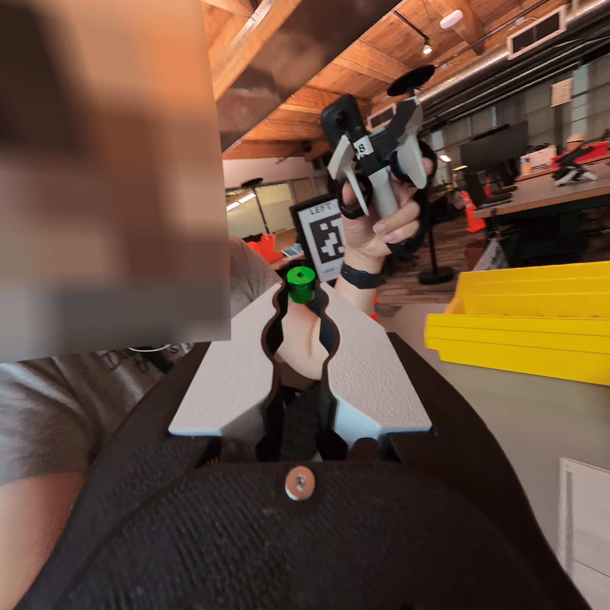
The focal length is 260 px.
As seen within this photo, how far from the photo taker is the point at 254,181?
416.2 centimetres

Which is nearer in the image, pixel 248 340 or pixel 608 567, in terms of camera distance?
pixel 248 340

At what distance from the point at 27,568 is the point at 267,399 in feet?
0.99

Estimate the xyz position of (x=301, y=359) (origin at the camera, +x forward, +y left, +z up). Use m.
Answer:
(0.461, 0.007, -0.098)

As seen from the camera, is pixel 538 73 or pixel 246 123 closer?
pixel 246 123

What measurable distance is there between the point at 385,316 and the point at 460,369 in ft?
6.86

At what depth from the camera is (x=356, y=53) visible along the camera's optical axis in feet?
13.33

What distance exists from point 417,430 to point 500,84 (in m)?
7.57

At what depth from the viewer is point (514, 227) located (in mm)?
1553

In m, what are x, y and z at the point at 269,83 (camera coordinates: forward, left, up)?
(3.135, 0.434, 2.718)

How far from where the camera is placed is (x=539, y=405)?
0.33 m

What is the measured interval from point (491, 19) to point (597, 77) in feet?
6.85

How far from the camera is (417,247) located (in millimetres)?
308

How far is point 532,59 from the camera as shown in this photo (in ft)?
14.71

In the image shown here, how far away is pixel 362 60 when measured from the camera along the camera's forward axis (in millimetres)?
4194

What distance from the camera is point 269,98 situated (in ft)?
11.01

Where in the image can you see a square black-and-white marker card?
[325, 234]
